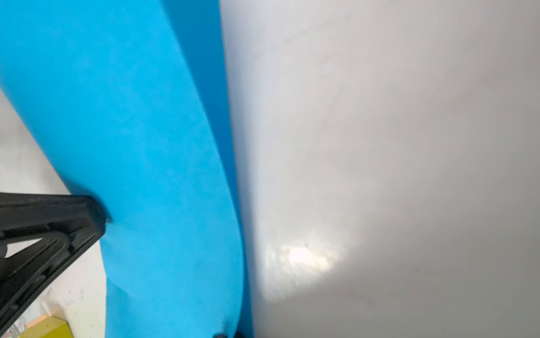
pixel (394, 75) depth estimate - 51 millimeters
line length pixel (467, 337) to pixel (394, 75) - 43 millimeters
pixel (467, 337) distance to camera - 55 millimeters
